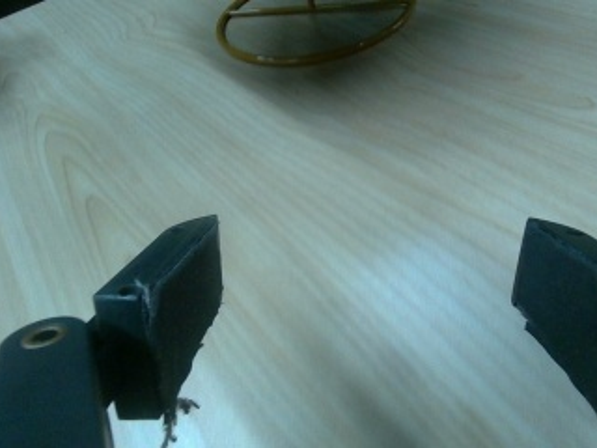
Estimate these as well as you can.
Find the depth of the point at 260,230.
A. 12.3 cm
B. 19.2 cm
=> B. 19.2 cm
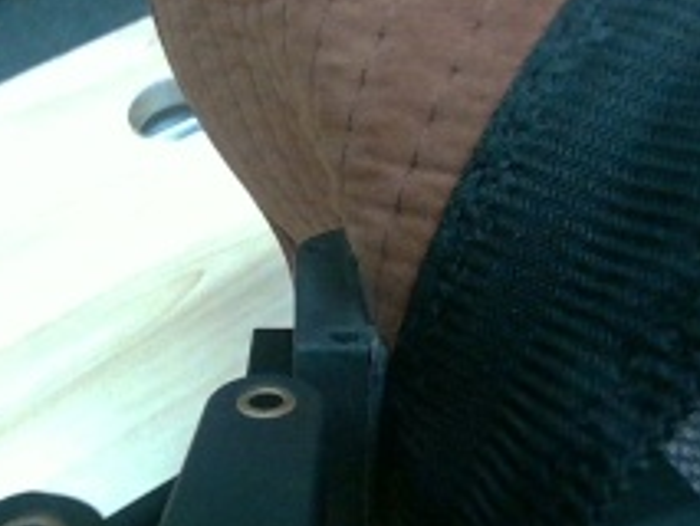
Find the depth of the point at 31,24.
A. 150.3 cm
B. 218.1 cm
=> A. 150.3 cm
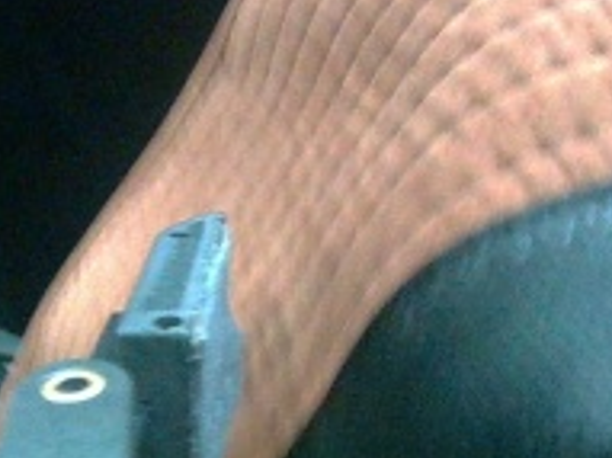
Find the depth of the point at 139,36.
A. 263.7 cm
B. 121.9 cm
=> B. 121.9 cm
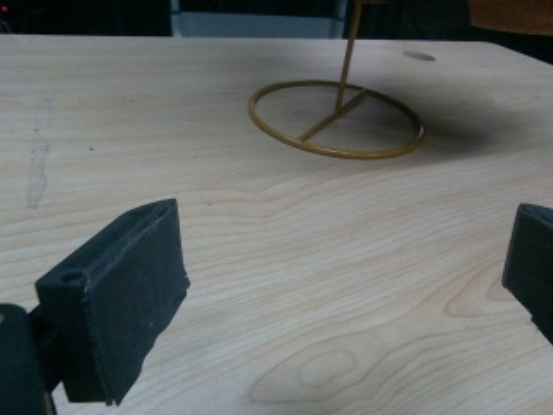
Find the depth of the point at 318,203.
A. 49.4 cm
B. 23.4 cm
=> B. 23.4 cm
